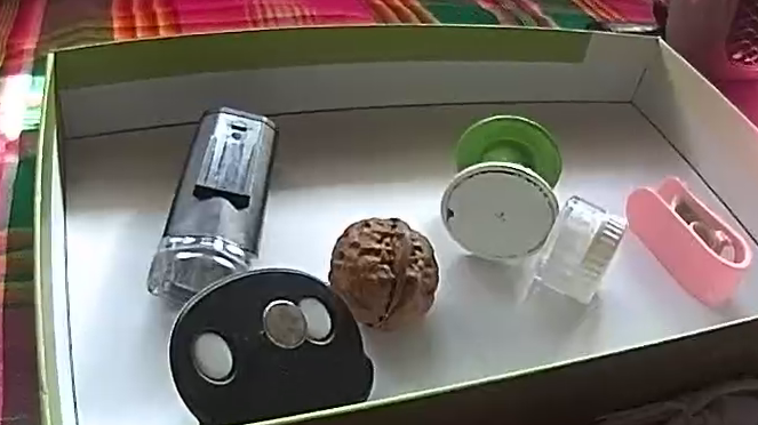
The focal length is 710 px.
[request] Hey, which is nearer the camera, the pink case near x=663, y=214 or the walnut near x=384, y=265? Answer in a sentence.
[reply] Of the pink case near x=663, y=214 and the walnut near x=384, y=265, the lower depth value goes to the walnut.
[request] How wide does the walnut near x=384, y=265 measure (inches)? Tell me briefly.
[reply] The width of the walnut near x=384, y=265 is 1.0 in.
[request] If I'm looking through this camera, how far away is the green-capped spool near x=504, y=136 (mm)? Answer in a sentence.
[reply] The estimated depth of the green-capped spool near x=504, y=136 from the camera is 207 mm.
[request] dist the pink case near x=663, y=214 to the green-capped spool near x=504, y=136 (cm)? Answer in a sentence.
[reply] The distance of the pink case near x=663, y=214 from the green-capped spool near x=504, y=136 is about 6.0 cm.
